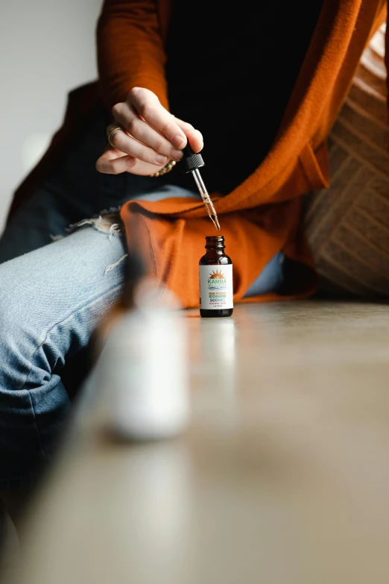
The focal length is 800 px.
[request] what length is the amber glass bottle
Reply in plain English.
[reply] A ruler laid along the amber glass bottle would read about 0.078 m.
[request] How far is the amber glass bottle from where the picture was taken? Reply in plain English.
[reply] The camera is separated from the amber glass bottle by 0.768 m.
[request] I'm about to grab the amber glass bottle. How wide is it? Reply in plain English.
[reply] The amber glass bottle is approximately 0.031 m in width.
